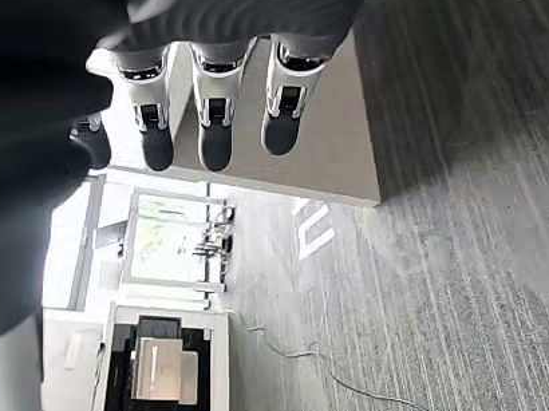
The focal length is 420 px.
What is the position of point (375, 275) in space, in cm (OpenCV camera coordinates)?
(26.8, 19.0, 123.1)

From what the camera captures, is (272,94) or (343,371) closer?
(272,94)

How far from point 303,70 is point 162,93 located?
5.2 cm

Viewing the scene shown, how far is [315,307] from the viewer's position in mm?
1521

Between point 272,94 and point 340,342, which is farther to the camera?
point 340,342

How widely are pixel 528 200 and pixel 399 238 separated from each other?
0.339 metres

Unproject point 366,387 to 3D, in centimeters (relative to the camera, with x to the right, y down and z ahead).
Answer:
(24.3, 50.0, 123.4)

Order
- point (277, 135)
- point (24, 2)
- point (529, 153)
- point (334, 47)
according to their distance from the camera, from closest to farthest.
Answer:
point (24, 2)
point (334, 47)
point (277, 135)
point (529, 153)

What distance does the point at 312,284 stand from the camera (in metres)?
1.552

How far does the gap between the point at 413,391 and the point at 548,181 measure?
554mm

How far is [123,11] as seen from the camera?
66 millimetres

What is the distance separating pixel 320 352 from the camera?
4.824 ft

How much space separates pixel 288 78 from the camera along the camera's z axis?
0.154m

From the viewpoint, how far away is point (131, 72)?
0.136 metres

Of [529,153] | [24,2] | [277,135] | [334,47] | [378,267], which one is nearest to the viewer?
[24,2]

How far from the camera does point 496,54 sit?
3.019 ft

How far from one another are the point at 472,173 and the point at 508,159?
0.081 m

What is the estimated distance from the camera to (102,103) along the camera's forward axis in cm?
6.8

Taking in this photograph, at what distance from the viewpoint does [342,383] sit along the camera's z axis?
1343mm

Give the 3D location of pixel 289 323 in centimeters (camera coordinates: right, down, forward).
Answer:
(5.5, 46.3, 169.9)

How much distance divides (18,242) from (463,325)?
3.341ft

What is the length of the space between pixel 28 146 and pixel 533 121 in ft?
3.069
